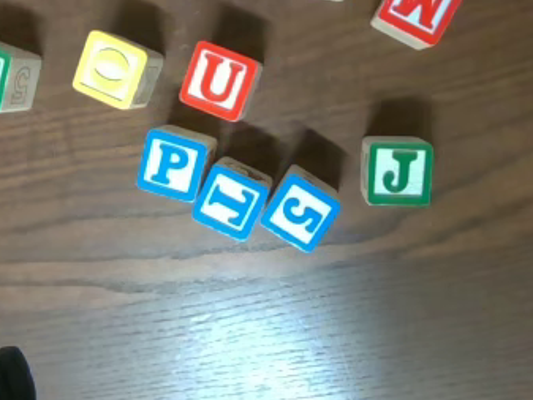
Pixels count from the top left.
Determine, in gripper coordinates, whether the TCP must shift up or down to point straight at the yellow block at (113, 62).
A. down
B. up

B

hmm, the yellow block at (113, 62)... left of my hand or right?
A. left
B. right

A

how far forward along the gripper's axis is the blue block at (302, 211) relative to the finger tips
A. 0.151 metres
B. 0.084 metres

A

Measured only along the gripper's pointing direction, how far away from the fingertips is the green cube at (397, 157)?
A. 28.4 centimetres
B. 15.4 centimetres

B

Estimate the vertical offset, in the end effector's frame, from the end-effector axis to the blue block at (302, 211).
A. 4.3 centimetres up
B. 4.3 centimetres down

B

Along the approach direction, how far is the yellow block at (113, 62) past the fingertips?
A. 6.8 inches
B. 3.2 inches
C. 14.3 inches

A

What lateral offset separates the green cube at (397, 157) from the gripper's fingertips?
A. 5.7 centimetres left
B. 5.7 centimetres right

B

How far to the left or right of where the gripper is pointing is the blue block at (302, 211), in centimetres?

1.3 centimetres right

